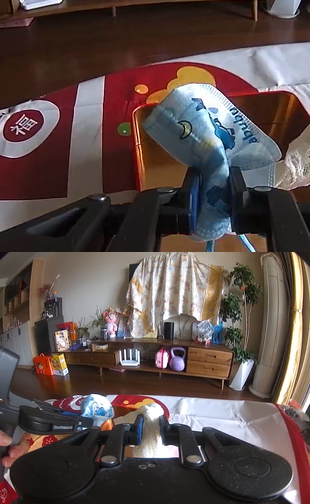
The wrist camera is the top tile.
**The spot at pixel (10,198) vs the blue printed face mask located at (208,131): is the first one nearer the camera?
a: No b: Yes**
a

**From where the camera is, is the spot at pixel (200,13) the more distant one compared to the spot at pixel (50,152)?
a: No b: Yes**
b

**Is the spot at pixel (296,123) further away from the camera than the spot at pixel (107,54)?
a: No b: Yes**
a

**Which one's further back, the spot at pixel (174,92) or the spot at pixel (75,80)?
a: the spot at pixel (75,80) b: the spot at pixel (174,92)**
a

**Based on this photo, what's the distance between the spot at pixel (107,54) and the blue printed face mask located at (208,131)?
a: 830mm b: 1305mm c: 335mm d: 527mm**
b

